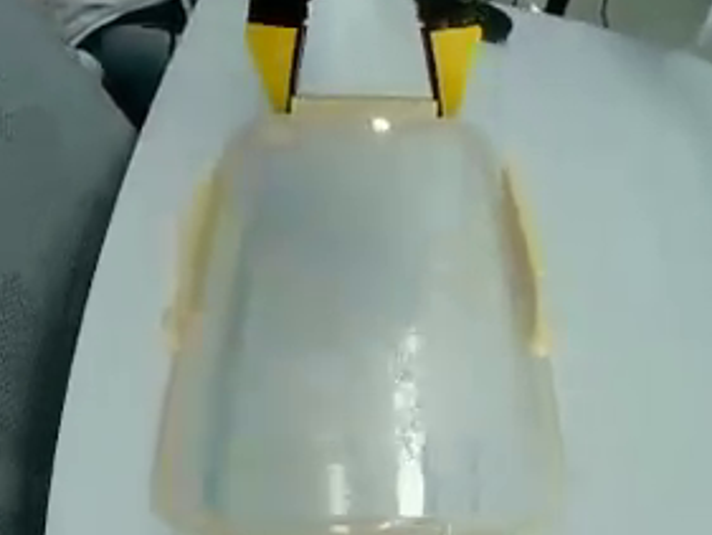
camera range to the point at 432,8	7.6 in
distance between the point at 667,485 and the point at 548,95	14.1 in
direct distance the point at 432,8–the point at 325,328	5.2 in
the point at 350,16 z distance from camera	20.2 in
